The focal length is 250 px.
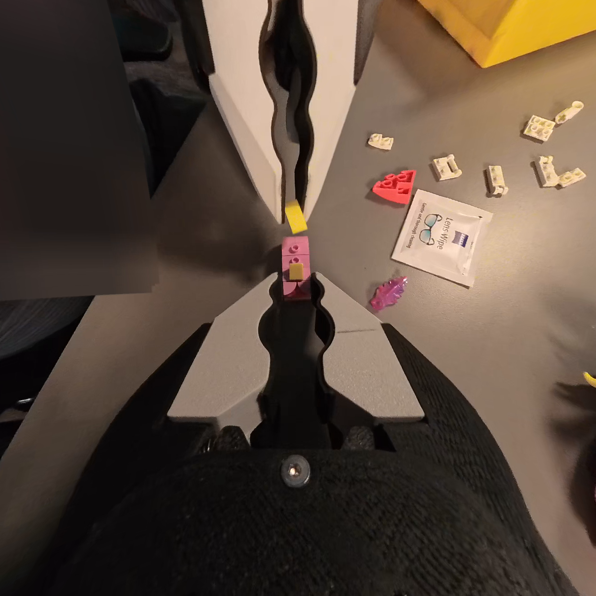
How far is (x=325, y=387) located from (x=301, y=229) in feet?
0.27

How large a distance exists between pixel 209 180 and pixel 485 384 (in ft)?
0.71

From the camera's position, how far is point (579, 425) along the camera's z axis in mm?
127

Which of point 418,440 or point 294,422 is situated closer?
point 418,440

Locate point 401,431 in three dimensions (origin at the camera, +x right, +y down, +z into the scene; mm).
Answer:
(25, 33, 61)

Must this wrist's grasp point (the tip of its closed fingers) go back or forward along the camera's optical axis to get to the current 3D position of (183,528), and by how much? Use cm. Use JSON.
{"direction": "back", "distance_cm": 11.0}

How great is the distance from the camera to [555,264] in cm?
15.4

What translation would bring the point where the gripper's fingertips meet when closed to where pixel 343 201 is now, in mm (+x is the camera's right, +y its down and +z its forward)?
(32, -53, 19)

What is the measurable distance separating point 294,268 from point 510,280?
13.2 centimetres

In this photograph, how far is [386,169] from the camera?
17.9 cm

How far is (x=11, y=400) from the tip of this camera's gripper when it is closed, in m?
0.30

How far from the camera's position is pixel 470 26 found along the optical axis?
19.5 cm

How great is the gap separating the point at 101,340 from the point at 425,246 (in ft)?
0.67

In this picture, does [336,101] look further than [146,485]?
Yes

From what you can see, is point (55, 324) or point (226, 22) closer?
point (226, 22)

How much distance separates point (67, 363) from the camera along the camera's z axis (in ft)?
0.47

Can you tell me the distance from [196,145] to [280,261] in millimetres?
118

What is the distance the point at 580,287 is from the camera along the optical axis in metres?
0.15

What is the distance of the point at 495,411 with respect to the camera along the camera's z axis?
5.14 inches

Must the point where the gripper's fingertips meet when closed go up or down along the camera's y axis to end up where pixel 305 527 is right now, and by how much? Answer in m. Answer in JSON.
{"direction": "down", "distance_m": 0.053}

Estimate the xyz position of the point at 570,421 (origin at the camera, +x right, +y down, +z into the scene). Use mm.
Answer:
(139, 63, 128)

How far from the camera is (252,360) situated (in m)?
0.08

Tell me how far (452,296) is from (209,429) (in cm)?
14.8

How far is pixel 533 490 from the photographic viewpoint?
120 millimetres

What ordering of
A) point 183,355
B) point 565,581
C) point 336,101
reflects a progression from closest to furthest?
point 565,581 → point 183,355 → point 336,101

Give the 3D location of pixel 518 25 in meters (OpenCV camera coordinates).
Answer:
(0.154, -0.191, 0.175)

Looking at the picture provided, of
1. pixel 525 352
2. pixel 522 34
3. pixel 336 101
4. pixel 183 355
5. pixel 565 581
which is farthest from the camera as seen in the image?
pixel 522 34
